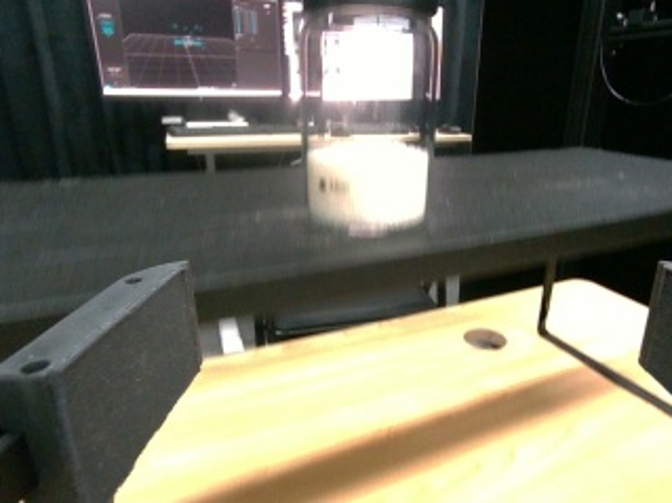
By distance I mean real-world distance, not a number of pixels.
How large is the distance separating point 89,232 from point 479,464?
24.8 centimetres

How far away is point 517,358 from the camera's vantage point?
0.372m

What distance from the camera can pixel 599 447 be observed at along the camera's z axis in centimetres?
27.7

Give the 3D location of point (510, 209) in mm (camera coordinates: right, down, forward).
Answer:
(94, -23, 240)

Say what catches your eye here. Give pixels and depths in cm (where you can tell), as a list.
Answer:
- monitor (188,47): 195.1 cm
- jar (367,156)

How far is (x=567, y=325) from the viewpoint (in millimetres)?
421

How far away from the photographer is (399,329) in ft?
1.392

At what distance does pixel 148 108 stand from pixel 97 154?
0.316 m

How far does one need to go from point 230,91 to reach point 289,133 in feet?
1.312

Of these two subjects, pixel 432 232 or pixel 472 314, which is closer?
pixel 432 232

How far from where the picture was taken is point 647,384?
0.331 meters

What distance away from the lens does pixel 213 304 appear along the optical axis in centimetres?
16.3

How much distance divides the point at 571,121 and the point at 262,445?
1308 mm

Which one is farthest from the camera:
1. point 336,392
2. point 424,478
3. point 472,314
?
point 472,314

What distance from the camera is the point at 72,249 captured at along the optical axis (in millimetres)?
200

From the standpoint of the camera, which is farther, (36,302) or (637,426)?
(637,426)

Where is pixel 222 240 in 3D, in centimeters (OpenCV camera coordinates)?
(-4.9, -0.5, 20.3)

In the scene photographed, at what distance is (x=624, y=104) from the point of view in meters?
1.197
